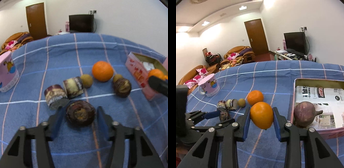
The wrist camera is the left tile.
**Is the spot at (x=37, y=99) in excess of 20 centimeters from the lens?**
Nope.

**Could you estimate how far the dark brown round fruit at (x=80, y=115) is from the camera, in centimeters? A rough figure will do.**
Roughly 10 centimeters from the viewpoint.

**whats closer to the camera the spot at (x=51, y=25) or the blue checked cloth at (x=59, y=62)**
Closer: the blue checked cloth at (x=59, y=62)

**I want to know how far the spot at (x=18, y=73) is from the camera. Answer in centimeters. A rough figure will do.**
That's 18 centimeters.

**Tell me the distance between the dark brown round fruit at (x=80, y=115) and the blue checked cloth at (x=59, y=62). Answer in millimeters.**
Straight line: 163 millimeters.

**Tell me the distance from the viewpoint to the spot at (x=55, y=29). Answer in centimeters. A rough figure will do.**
I'd say 248 centimeters.

